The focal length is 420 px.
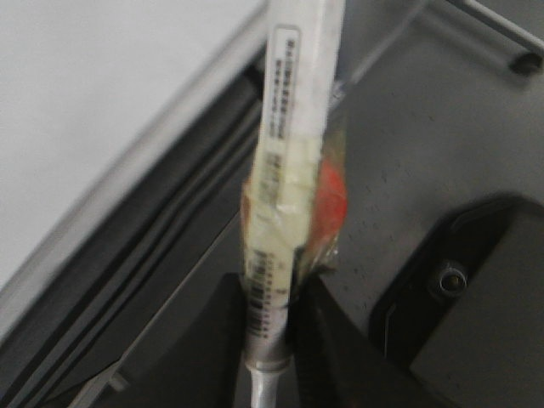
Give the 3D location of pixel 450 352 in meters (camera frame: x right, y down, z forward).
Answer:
(0.304, 0.283, 0.724)

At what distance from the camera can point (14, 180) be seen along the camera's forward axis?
21.1cm

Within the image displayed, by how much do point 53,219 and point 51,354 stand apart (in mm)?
222

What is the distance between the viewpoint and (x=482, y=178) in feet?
3.328

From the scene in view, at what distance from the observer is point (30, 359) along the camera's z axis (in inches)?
14.36

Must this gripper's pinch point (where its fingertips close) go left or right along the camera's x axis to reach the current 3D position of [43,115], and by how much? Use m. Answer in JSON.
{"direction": "left", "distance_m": 0.111}

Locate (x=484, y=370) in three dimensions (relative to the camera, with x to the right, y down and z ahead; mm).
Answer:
(317, 275, 635)

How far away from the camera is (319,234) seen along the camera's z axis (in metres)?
0.109

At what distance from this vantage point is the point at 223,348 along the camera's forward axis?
7.8cm

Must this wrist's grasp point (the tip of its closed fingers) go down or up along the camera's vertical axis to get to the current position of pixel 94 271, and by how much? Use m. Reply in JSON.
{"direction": "down", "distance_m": 0.040}

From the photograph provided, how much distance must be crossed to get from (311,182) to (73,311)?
352 mm

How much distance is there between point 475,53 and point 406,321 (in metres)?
0.691

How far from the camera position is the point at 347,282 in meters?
1.010

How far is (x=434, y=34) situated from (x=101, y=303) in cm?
104.1

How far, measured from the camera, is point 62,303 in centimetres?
35.4

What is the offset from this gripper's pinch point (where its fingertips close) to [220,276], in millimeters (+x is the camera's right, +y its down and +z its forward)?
(-130, 191, 933)

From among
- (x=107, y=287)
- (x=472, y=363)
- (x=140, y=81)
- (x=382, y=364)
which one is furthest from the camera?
(x=472, y=363)

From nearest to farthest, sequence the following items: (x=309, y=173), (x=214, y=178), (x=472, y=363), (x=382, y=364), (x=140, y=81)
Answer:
(x=382, y=364), (x=309, y=173), (x=140, y=81), (x=214, y=178), (x=472, y=363)

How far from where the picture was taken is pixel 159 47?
8.87 inches

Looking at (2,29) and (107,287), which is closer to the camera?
(2,29)

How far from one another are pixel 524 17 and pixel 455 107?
0.286 metres

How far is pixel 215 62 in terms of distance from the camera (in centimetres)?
24.8

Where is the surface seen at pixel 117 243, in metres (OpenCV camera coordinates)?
(-0.134, 0.049, 0.363)

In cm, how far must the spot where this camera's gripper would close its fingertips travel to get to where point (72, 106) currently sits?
15.7

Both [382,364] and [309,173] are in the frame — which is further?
[309,173]

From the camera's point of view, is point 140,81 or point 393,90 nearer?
point 140,81

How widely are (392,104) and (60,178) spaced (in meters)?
0.974
